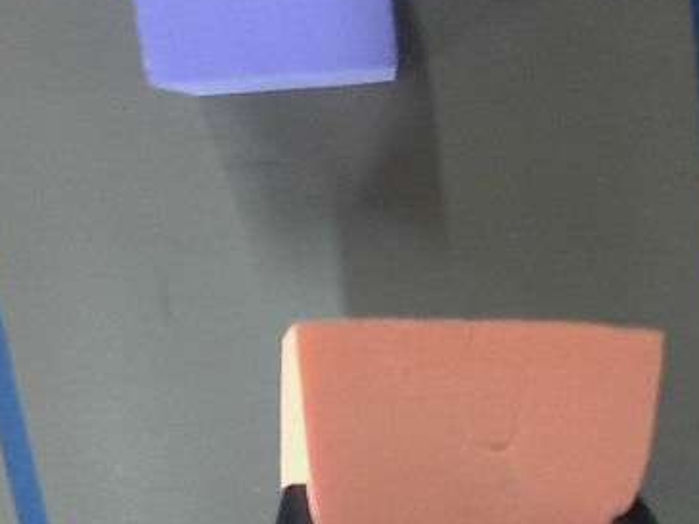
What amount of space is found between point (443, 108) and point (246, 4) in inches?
3.27

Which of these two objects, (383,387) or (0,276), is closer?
(383,387)

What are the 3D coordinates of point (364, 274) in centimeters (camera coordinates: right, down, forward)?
(0.5, 0.4, 28.9)

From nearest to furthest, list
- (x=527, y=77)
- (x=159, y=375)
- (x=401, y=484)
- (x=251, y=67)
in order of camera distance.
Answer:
(x=401, y=484)
(x=251, y=67)
(x=527, y=77)
(x=159, y=375)

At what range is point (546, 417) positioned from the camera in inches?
5.48

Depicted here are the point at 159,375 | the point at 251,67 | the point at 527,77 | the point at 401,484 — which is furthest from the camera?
the point at 159,375

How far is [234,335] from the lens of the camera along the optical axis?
0.29 meters

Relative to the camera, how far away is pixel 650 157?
0.913 ft

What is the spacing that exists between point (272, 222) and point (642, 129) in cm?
12.0

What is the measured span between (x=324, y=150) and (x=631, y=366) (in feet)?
0.53

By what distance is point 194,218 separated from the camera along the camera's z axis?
28.9 centimetres

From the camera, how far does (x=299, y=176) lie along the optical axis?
11.24 inches

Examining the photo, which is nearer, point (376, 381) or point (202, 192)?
point (376, 381)

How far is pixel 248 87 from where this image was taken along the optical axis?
0.25 meters

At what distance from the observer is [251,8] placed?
218mm

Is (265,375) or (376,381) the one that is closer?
(376,381)

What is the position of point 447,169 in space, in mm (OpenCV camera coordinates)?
(31, -29, 283)

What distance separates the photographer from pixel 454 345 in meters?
0.14

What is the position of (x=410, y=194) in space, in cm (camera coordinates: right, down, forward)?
(1.9, -2.1, 28.4)

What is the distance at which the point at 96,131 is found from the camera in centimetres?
28.7

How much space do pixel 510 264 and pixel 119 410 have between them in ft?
0.45

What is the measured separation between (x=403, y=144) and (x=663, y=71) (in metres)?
0.08

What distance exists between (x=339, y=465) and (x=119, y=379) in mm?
176
